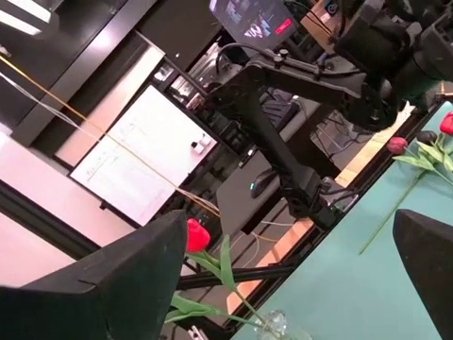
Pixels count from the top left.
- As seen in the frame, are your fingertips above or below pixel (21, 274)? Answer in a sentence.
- The fingertips appear above pixel (21, 274) in the frame.
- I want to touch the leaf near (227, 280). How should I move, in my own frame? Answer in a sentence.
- Using the gripper's own axes, the move from the fingertips to the leaf near (227, 280) is 6.7 centimetres to the left, 23.4 centimetres down and 24.7 centimetres forward.
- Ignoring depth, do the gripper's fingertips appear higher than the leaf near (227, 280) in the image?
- Yes.
